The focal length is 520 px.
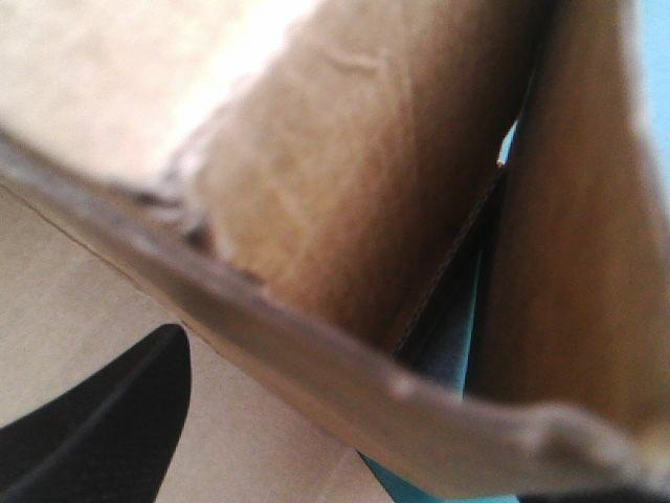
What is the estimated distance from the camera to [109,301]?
0.793 ft

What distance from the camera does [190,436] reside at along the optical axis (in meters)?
0.21

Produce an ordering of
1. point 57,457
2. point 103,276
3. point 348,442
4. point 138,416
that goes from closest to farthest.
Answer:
point 57,457
point 138,416
point 348,442
point 103,276

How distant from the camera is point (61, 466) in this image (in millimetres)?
68

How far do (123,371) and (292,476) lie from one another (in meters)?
0.13

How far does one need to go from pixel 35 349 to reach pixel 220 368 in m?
0.09

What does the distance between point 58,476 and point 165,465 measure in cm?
4.5

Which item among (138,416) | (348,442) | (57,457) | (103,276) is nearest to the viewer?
(57,457)

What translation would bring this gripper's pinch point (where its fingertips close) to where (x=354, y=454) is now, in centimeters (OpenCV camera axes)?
(0.7, 5.6, 7.9)

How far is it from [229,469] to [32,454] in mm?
152

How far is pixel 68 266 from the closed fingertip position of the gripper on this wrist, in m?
0.18

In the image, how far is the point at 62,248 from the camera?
0.842 feet

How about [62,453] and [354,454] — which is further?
[354,454]

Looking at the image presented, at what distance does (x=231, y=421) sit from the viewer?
21.2cm

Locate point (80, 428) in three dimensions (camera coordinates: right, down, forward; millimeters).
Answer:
(-37, 29, 76)

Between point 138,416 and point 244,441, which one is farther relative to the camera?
point 244,441

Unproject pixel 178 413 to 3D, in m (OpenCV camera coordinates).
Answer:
(-0.034, 0.041, 0.114)

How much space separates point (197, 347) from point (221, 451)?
0.04 m

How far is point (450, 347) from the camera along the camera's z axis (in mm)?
211

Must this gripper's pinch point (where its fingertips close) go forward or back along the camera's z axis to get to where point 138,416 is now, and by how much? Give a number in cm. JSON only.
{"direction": "back", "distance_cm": 2.9}

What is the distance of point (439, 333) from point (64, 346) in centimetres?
16.7

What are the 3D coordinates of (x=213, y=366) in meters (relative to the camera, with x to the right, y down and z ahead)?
(-0.052, 0.060, 0.223)

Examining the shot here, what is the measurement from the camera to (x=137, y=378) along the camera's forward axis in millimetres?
93

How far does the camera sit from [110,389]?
0.09 metres

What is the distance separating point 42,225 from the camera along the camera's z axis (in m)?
0.26
